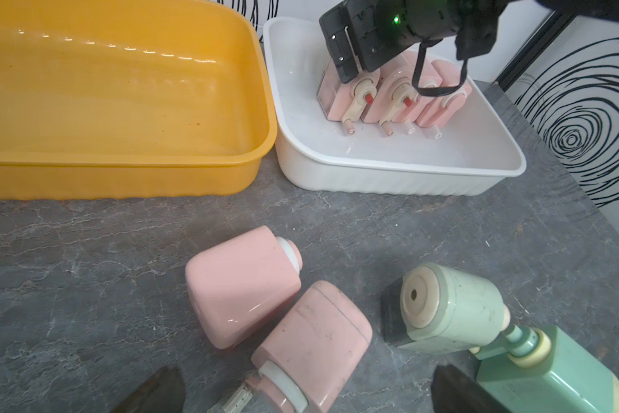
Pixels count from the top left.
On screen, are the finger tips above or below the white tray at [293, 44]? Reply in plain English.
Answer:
In the photo, the finger tips are below the white tray at [293, 44].
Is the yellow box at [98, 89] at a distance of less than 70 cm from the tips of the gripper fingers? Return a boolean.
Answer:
true
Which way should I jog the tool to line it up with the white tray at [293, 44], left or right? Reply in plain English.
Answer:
To reach the white tray at [293, 44], the hand has to go left.
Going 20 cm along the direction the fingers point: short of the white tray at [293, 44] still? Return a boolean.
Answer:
true
